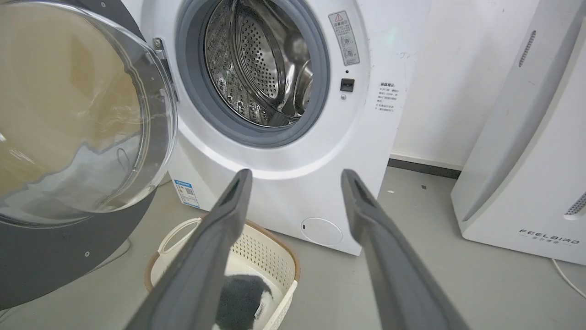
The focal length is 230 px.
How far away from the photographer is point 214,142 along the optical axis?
0.59 meters

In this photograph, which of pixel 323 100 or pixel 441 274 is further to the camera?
pixel 441 274

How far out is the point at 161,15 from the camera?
1.460ft

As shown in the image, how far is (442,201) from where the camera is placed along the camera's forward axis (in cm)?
82.5

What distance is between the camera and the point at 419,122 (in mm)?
852

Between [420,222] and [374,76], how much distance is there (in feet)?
1.98

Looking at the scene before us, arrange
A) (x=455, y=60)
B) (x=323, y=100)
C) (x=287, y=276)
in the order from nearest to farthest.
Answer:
(x=323, y=100), (x=287, y=276), (x=455, y=60)

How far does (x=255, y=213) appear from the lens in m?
0.66

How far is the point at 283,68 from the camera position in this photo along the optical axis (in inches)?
31.53

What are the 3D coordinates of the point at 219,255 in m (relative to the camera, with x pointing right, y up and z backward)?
(-0.024, -0.031, -0.074)

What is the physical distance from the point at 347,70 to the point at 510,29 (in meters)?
0.65

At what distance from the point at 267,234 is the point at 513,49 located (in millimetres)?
905

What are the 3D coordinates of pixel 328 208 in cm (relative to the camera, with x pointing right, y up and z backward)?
(9.0, -11.4, -55.1)

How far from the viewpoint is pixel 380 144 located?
0.41 m

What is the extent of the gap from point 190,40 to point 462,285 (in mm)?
892

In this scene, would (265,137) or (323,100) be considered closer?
(323,100)

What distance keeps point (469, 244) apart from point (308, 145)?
0.62 metres

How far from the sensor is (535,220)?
21.53 inches

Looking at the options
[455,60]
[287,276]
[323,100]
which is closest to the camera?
[323,100]

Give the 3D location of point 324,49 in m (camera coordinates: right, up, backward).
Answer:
(0.055, 0.191, -0.375)

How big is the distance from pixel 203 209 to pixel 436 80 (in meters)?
0.91

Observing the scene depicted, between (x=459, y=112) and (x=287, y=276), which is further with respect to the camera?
(x=459, y=112)

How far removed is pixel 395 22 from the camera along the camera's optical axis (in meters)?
0.31
